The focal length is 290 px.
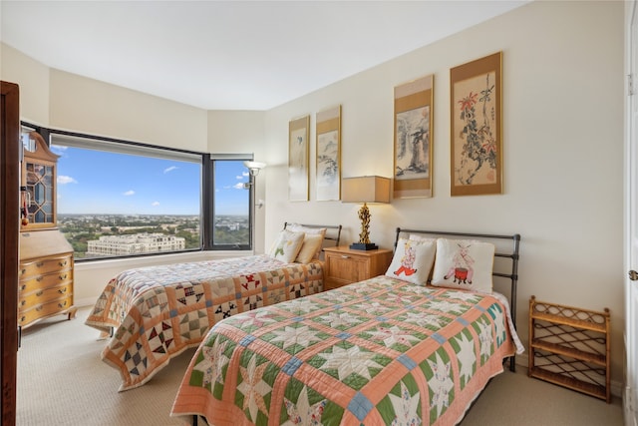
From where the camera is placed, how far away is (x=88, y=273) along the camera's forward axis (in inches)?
159

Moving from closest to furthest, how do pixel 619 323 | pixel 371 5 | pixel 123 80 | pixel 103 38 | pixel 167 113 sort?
pixel 619 323 → pixel 371 5 → pixel 103 38 → pixel 123 80 → pixel 167 113

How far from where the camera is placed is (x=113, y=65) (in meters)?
3.58

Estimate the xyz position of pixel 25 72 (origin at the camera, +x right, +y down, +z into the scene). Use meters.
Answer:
(-3.37, -1.61, 3.38)

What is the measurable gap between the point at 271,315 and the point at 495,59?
2.89m

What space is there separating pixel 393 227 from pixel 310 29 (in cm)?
225

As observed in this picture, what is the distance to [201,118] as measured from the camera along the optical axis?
512cm

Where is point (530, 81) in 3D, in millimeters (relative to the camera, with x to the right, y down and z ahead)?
(1787, -1110, 2482)

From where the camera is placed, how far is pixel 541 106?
2428mm

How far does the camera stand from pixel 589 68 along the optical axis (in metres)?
2.24

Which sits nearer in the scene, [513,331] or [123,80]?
[513,331]

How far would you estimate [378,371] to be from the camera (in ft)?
3.95

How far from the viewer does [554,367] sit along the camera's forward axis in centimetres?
234

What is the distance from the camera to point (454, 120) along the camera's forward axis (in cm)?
292

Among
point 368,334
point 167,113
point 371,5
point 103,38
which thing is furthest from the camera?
point 167,113

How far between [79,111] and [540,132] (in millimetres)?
5272

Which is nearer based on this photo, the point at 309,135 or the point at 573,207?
the point at 573,207

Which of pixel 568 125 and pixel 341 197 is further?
pixel 341 197

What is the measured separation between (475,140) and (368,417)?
259 cm

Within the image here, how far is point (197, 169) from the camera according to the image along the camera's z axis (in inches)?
207

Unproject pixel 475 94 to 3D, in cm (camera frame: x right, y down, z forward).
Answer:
(147, -112, 278)

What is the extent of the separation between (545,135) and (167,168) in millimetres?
5074

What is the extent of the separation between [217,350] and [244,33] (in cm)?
290
